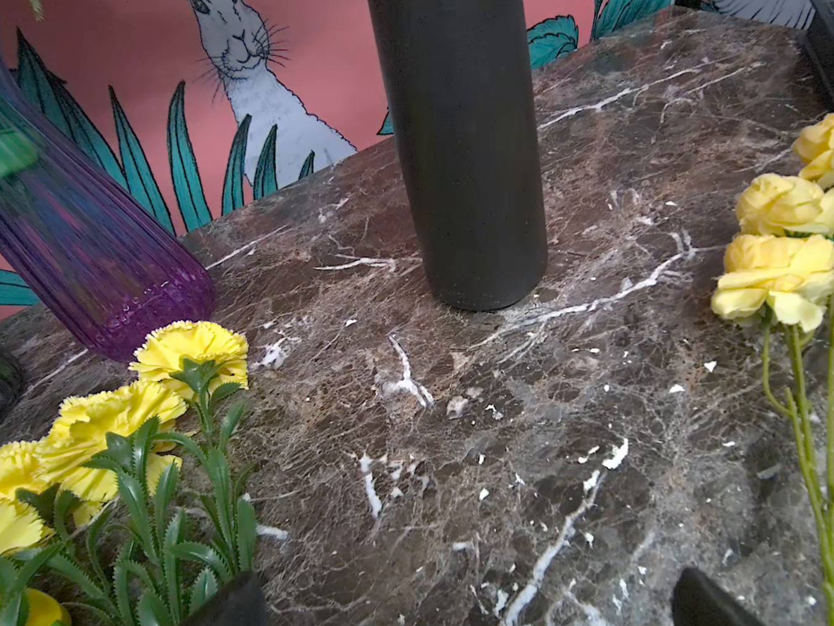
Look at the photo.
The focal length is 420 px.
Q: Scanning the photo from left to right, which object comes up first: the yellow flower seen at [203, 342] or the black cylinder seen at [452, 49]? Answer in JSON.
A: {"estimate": "the yellow flower"}
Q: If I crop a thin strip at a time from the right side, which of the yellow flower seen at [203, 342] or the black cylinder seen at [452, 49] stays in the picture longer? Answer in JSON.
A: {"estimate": "the yellow flower"}
